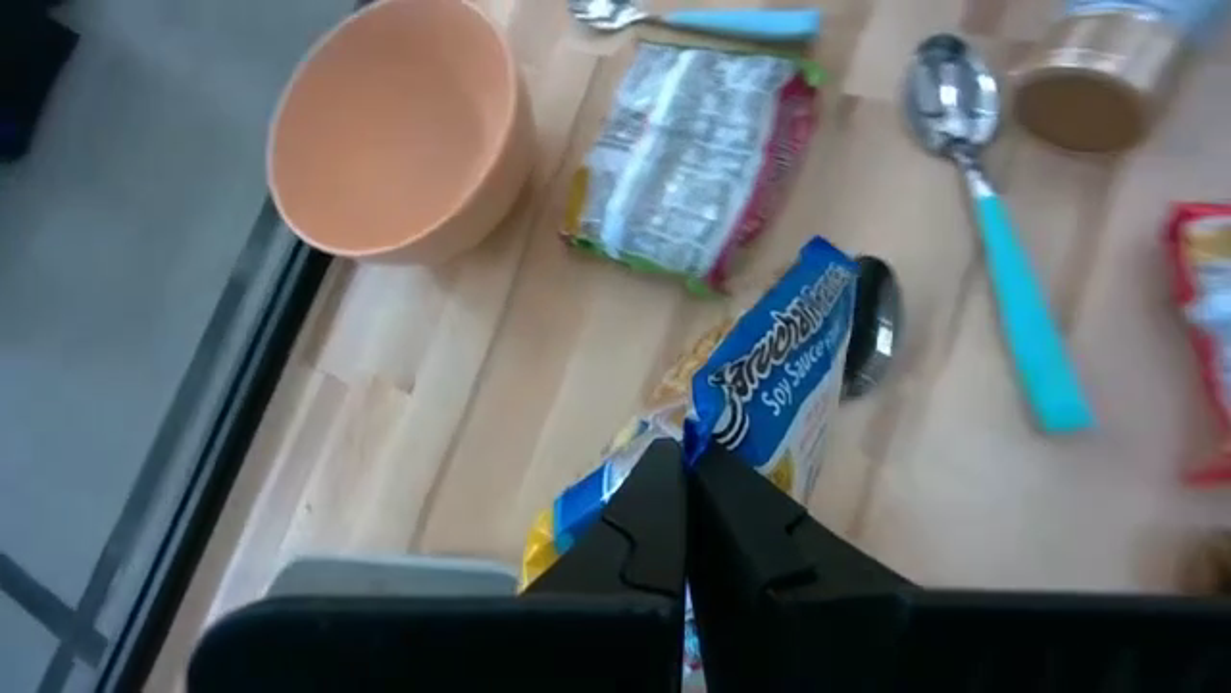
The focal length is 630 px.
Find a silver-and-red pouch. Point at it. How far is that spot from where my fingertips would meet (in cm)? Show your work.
Where the fingertips would meet: at (678, 461), depth ≈ 11.0 cm
Silver-and-red pouch: at (697, 158), depth ≈ 30.2 cm
Forward = object depth − fingertip depth = 30.2 − 11.0 = 19.2 cm
Right of the fingertips ≈ 2.7 cm
Down from the fingertips ≈ -11.3 cm
Total distance = √(forward² + right² + down²) = √(19.2² + 2.7² + (-11.3)²) = 22.4 cm
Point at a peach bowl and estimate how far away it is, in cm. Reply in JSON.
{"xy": [393, 131], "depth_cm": 37.6}
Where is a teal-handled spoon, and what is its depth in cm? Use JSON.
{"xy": [991, 212], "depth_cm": 28.3}
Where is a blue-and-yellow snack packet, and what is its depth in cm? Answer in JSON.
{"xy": [772, 376], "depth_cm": 12.3}
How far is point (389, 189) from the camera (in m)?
0.372
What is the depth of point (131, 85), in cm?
193.4
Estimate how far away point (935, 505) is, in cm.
27.5
